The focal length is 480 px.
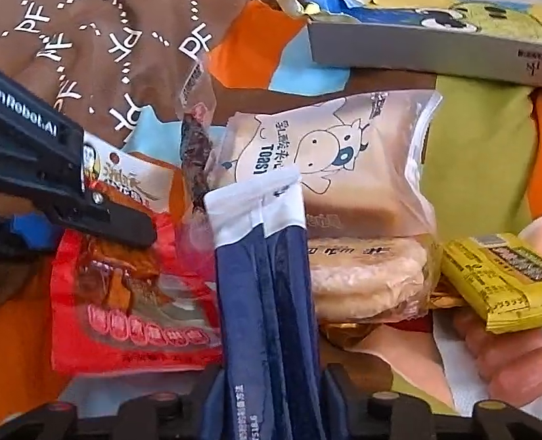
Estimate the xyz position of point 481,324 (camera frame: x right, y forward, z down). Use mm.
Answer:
(90, 191, 43)

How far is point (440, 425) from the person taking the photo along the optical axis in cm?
8.6

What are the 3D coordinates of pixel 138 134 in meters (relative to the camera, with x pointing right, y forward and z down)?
(-0.088, 0.314, -0.057)

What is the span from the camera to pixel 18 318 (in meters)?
0.18

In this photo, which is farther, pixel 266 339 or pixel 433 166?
pixel 433 166

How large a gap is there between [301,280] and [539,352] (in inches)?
4.05

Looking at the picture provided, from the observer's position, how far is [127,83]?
13.10 inches

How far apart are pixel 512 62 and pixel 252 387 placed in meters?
0.29

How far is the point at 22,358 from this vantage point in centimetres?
16.1

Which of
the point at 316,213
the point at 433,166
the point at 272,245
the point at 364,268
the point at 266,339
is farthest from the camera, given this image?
the point at 433,166

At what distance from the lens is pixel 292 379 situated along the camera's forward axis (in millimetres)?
125

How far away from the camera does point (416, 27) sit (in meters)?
0.31

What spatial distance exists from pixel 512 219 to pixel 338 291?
0.14 meters

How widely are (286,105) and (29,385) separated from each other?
265 millimetres

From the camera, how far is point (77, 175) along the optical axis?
0.519 ft

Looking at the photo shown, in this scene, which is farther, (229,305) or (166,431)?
(229,305)

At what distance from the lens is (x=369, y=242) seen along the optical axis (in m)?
0.21

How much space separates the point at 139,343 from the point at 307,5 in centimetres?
29.5

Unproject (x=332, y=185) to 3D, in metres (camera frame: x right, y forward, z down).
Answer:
(0.028, 0.227, -0.016)

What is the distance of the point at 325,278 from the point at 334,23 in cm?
22.0

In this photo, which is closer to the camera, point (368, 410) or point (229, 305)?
point (368, 410)

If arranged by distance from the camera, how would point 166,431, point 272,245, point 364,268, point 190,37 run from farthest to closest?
point 190,37 > point 364,268 > point 272,245 > point 166,431

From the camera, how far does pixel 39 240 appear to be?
7.66 inches
